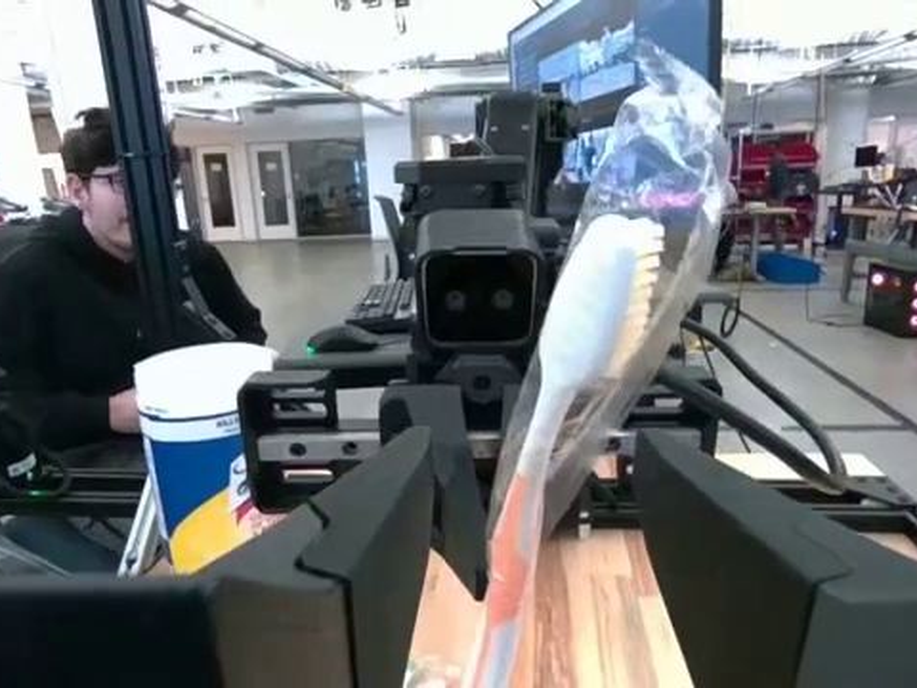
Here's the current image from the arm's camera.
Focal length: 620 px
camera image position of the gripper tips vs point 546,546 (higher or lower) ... higher
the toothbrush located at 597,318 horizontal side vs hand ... right
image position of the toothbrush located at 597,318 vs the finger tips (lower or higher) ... higher
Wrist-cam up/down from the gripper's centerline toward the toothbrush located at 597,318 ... up
